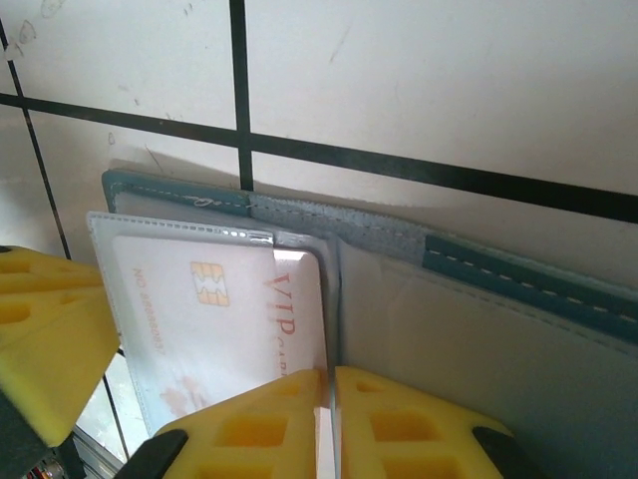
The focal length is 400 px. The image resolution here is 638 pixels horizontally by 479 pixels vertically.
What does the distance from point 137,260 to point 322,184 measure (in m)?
0.051

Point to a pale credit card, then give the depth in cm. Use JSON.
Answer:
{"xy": [294, 298], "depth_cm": 8.5}

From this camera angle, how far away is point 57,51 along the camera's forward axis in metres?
0.113

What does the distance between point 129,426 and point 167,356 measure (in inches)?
4.83

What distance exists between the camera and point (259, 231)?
3.26 inches

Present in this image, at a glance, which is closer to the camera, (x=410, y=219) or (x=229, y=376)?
(x=410, y=219)

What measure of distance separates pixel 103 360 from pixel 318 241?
79 mm

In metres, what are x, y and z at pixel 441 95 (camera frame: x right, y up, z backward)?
(0.020, 0.024, -0.063)

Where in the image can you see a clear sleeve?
(169, 330)

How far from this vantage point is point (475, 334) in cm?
7.4

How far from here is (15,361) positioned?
8.9cm

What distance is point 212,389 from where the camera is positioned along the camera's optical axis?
4.23 inches

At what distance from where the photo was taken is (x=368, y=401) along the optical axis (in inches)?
2.85

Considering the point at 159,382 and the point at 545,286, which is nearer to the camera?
the point at 545,286

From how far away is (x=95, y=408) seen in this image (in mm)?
217

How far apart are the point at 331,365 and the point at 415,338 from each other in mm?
21

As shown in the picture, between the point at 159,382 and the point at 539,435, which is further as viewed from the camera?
the point at 159,382

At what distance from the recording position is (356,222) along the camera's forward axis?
7.9 cm

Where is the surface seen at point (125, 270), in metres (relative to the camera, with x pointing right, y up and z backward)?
(-0.049, -0.007, -0.099)
